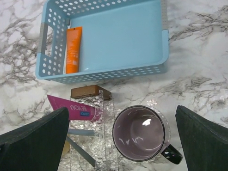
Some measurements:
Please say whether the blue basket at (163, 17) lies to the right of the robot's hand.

yes

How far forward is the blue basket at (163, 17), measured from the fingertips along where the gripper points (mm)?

I'd say 232 millimeters.

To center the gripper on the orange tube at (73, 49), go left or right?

From what I can see, left.

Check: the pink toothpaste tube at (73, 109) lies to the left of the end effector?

yes

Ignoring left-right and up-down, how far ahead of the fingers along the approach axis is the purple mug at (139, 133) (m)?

The purple mug at (139, 133) is 0.090 meters ahead.

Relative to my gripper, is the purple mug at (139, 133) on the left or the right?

The purple mug at (139, 133)? right.

